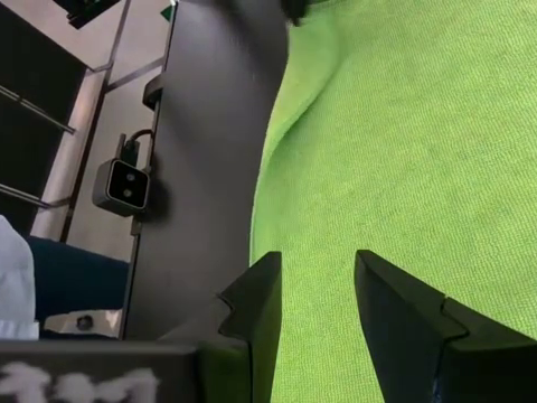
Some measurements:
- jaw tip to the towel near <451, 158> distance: 6.7 inches
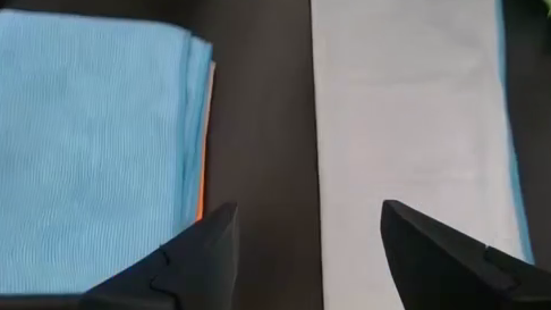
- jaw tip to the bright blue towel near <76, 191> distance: 8.0 inches
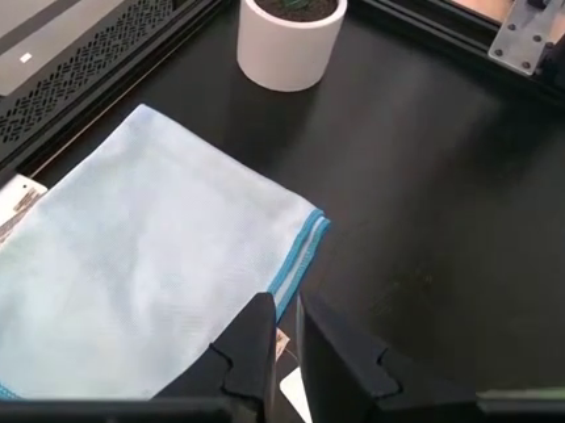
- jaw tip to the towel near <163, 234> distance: 8.1 inches
